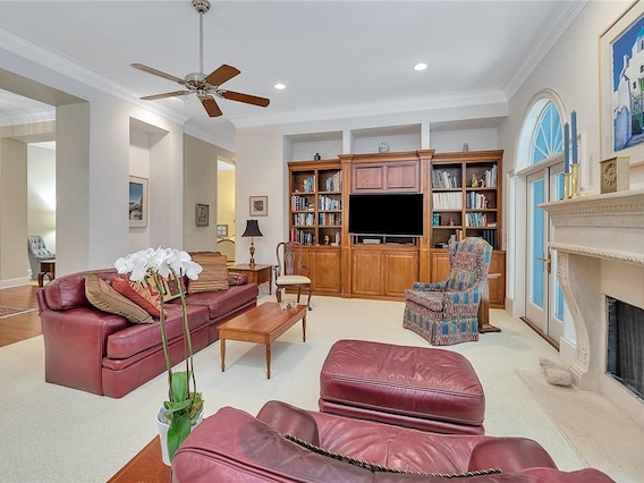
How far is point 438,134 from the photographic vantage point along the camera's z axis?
5737 millimetres

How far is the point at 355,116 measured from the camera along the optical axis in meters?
5.50

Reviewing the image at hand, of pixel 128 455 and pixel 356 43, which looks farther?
pixel 356 43

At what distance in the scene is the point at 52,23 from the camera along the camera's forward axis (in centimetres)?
313

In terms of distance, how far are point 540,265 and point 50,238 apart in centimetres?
941

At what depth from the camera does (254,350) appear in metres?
3.25

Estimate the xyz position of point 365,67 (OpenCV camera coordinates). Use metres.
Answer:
(0.51, -2.09, 4.10)

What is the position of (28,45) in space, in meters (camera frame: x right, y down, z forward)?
(-3.10, -2.07, 3.45)

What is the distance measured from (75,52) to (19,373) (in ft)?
11.0

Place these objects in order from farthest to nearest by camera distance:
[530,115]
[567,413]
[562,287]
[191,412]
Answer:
1. [530,115]
2. [562,287]
3. [567,413]
4. [191,412]

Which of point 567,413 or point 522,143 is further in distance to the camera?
point 522,143

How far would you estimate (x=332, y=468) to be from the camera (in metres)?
0.56

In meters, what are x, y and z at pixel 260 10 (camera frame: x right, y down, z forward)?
(-0.55, -2.03, 2.97)

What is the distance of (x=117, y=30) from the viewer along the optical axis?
3251 millimetres

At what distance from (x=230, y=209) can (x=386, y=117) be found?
6.00m

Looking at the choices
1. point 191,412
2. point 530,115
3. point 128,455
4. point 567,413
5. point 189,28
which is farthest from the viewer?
point 530,115

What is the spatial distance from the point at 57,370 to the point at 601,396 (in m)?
3.96

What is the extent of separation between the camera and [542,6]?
3.03 m

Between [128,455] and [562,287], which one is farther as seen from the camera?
[562,287]

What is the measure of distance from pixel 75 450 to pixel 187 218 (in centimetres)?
510

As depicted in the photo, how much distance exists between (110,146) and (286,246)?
282 cm

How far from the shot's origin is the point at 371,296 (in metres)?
5.55

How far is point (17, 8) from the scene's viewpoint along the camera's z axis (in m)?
2.90
